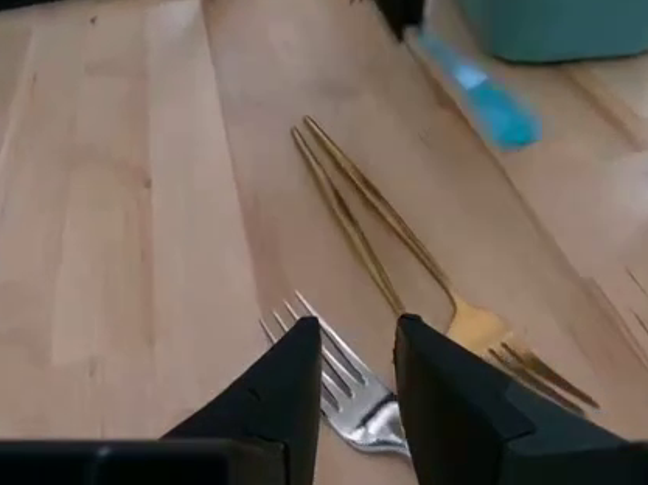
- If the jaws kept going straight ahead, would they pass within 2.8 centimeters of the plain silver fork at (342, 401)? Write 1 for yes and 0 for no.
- 0
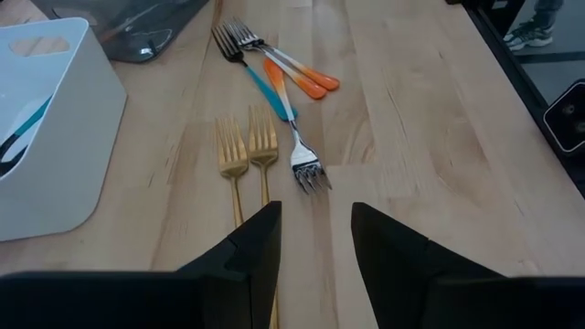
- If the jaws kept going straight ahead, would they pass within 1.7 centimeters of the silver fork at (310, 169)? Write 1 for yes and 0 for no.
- 0
